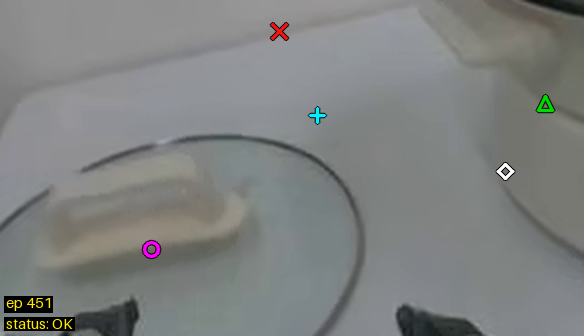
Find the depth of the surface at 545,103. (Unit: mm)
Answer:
roughly 331mm
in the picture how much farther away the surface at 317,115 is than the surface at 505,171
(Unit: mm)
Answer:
roughly 151mm
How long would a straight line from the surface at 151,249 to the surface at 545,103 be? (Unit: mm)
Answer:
roughly 255mm
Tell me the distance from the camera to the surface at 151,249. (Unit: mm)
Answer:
roughly 435mm
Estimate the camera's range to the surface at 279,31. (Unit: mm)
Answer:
roughly 702mm
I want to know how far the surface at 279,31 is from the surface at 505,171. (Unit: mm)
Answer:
roughly 364mm
